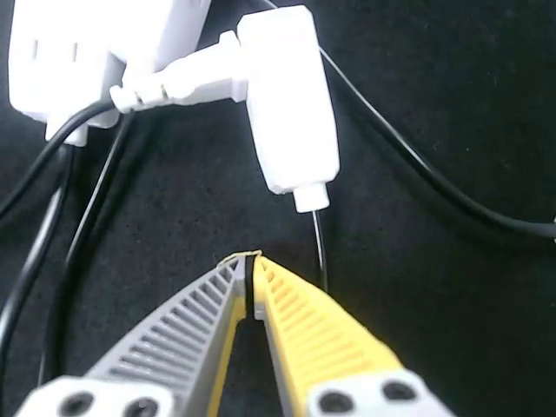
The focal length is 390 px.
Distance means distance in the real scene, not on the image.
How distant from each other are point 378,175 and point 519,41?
7.0cm

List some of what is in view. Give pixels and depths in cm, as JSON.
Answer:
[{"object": "white plug", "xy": [187, 78], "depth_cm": 11.1}, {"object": "long white socket block", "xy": [288, 104], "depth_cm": 11.1}]

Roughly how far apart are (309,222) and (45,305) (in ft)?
0.298

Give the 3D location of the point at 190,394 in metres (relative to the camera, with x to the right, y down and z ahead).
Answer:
(-0.015, 0.036, 0.075)

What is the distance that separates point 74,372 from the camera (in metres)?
0.128

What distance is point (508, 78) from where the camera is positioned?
0.137 meters

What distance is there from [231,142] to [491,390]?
0.119 m

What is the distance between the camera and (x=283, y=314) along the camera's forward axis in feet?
0.319

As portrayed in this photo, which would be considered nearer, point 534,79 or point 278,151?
point 278,151

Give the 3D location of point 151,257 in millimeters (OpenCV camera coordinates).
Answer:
(-39, 18, 131)

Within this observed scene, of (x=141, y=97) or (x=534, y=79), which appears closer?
(x=141, y=97)

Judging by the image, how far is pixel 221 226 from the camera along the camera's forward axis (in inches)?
5.19

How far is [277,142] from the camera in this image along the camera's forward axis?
0.111 meters

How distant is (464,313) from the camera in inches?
5.18

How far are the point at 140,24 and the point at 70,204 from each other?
0.203 ft

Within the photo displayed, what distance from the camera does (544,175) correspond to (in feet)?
0.442

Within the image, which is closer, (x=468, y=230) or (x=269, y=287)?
(x=269, y=287)

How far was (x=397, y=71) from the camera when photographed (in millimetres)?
137
